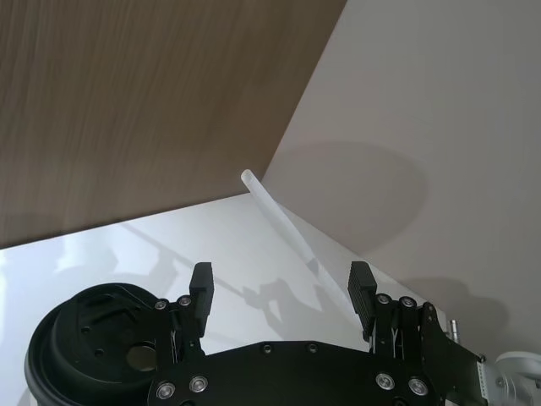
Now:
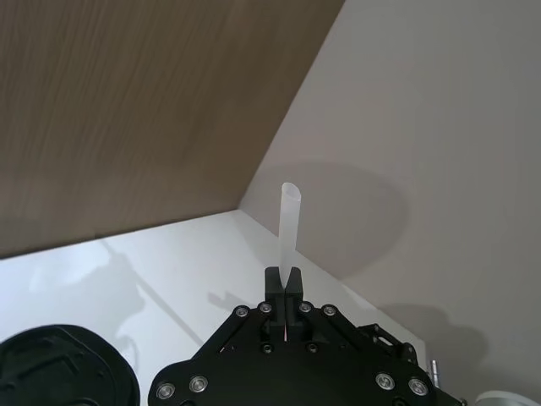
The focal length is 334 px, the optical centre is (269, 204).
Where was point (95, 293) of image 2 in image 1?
[134, 267]
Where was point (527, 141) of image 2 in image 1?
out of view
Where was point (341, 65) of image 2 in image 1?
[355, 42]
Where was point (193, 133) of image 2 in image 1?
[214, 116]
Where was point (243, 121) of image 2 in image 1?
[260, 103]
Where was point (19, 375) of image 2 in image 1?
[92, 322]
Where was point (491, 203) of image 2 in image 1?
[511, 173]
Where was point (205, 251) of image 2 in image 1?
[230, 230]
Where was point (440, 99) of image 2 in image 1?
[457, 71]
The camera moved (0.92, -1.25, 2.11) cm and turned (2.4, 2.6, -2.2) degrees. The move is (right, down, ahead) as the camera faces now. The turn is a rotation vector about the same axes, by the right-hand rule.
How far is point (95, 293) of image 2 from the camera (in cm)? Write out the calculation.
Match in image 1: (134, 267)
Lens distortion: small
Without the rotation = (134, 267) rotated by (-2.4, -2.6, 2.2) degrees = (112, 277)
Disparity in x = 112 - 95 = 17 px
Pixels from centre = 112 - 269 = -157 px
Depth = (focal length * move right - pixels from centre * move ahead) / disparity = (334 * 0.92 - (-157) * 2.11) / 17 = (307.28 - (-331.27)) / 17 = 638.55 / 17 = 37.6 cm
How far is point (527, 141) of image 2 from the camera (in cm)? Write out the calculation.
Match in image 1: out of view, so can't triangulate
Depth by eye ≈ 55.5 cm
